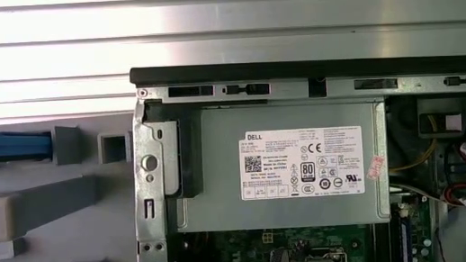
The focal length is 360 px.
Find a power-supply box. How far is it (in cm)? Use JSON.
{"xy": [285, 166], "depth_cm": 22.2}
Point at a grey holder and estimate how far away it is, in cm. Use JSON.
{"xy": [61, 211], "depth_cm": 30.2}
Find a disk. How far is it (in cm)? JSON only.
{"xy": [16, 146], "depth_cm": 28.9}
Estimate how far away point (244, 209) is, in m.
0.221
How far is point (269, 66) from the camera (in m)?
0.211
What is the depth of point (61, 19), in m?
0.379
